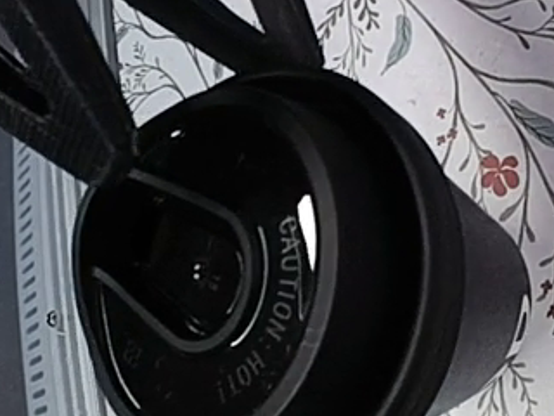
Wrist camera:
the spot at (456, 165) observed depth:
0.207 meters
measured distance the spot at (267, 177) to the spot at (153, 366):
0.042 meters
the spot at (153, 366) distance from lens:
0.107 meters
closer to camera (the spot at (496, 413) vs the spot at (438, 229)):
the spot at (438, 229)
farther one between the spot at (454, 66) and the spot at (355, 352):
the spot at (454, 66)
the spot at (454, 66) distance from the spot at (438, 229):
0.145 meters
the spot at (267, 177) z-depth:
0.099 meters
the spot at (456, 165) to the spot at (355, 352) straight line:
0.138 meters
